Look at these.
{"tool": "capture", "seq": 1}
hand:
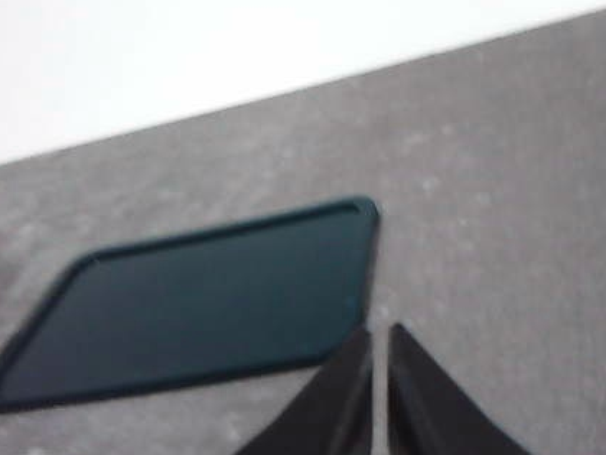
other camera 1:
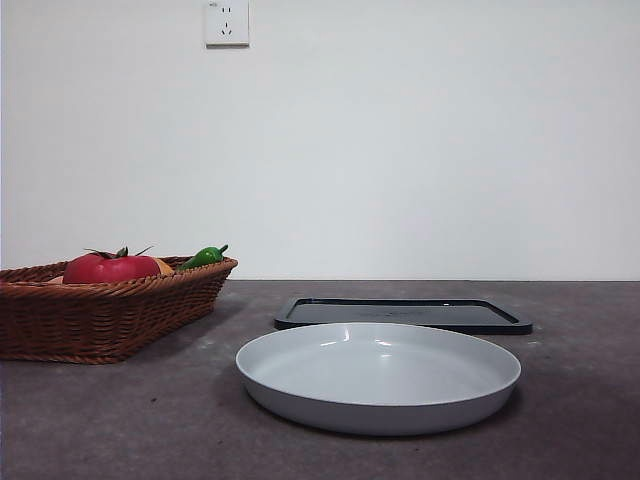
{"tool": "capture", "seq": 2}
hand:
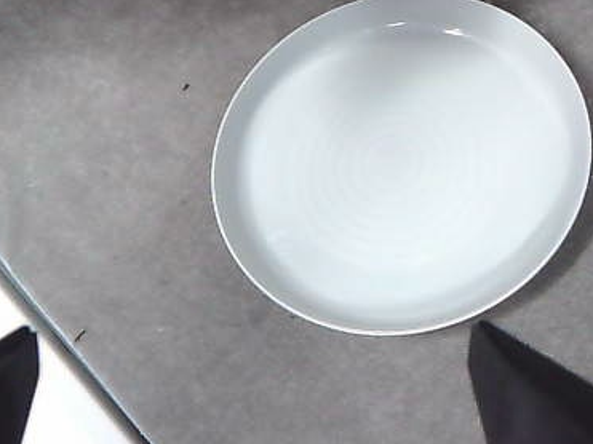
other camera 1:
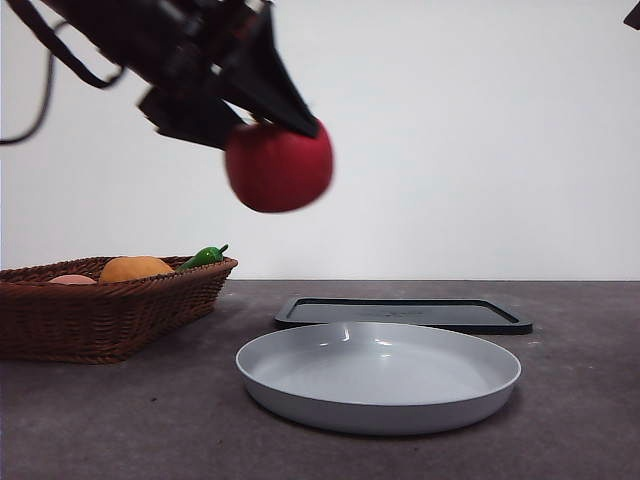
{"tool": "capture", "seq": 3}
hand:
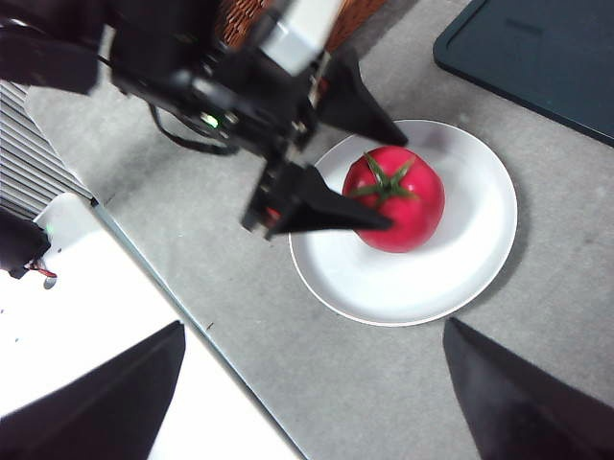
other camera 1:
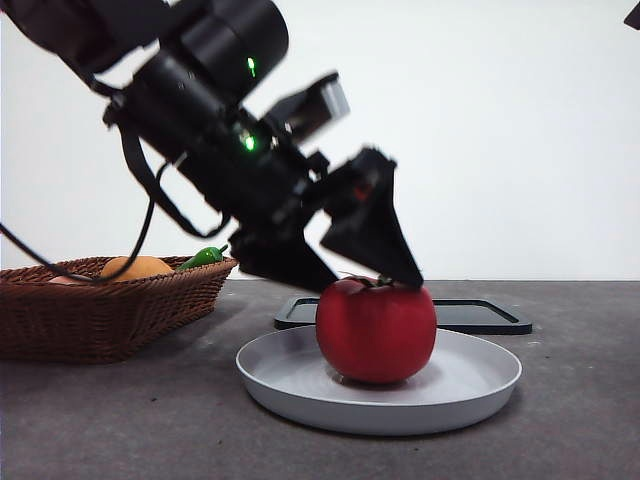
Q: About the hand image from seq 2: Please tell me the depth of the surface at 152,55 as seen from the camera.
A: 449 millimetres
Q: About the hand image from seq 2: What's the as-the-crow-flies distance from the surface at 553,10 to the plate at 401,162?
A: 112 millimetres
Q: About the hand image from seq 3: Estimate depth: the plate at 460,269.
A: 334 millimetres
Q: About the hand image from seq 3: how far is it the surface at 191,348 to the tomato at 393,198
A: 232 millimetres
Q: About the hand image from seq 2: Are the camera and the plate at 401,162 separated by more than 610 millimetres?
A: No
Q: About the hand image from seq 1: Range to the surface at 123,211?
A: 637 millimetres
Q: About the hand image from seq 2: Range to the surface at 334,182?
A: 376 millimetres
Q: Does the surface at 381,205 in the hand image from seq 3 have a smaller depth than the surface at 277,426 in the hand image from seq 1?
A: No
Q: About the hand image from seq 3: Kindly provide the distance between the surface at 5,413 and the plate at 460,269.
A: 470 millimetres
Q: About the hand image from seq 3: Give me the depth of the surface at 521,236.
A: 332 millimetres
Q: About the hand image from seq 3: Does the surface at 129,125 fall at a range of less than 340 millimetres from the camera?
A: No
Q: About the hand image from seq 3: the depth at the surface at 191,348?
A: 395 millimetres
